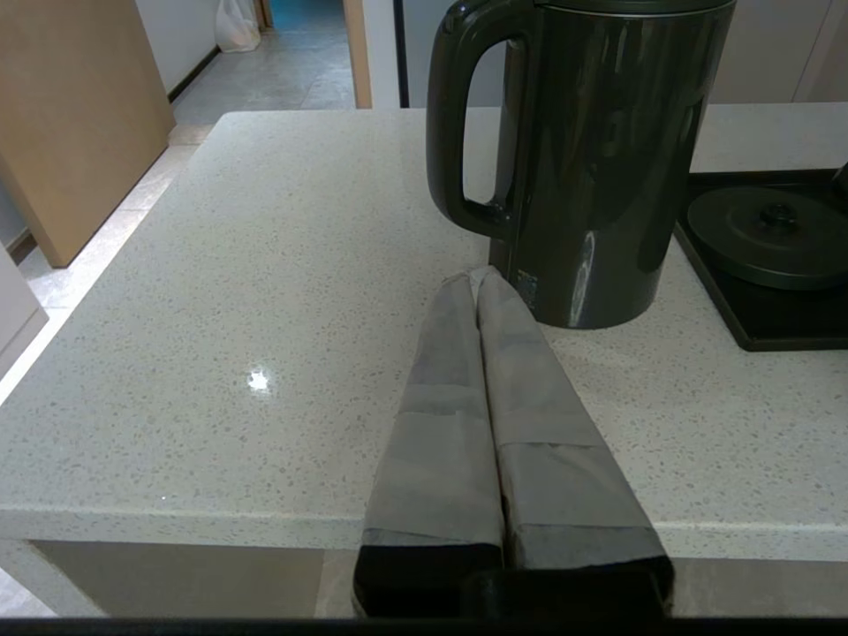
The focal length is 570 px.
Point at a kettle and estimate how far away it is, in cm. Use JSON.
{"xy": [610, 58], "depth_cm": 31.7}
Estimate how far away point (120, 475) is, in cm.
36.4
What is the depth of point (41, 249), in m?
1.739
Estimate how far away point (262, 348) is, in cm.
44.3
